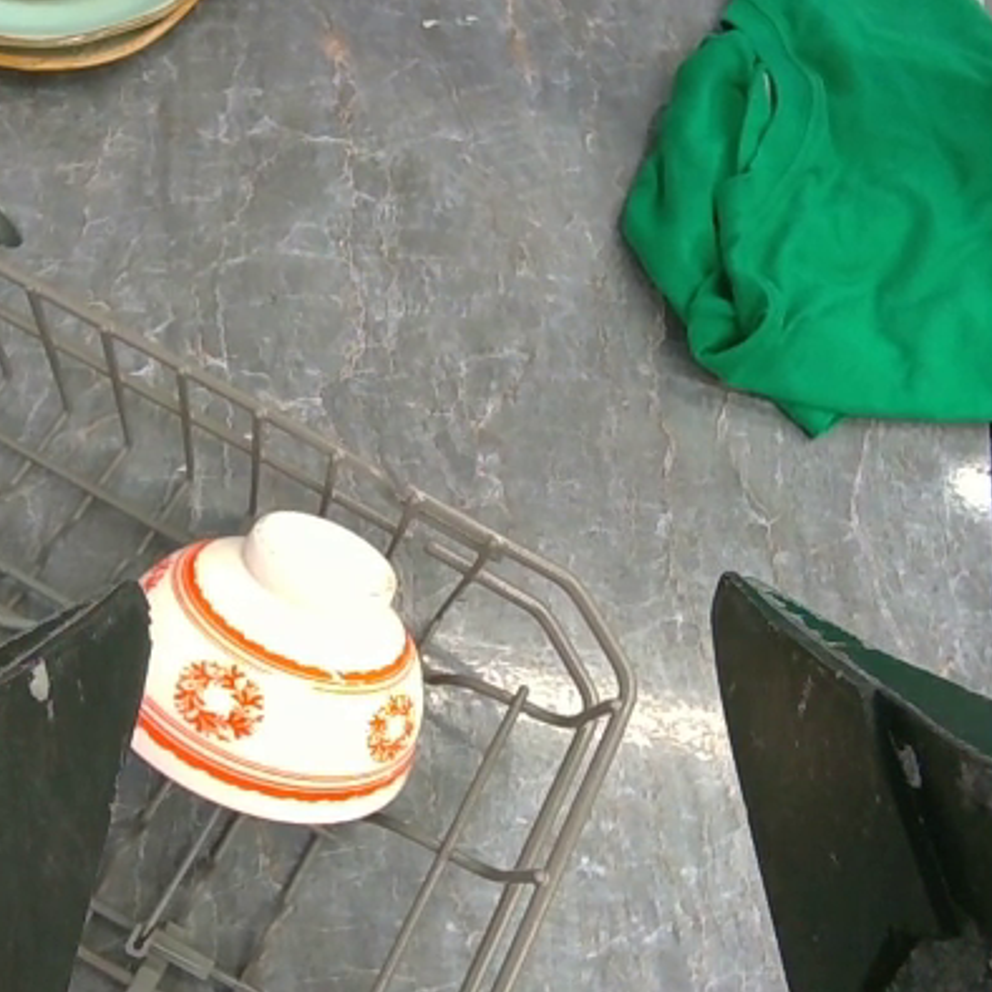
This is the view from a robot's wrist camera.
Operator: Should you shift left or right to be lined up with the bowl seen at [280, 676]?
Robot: left
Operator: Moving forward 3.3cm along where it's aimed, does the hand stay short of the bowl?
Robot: yep
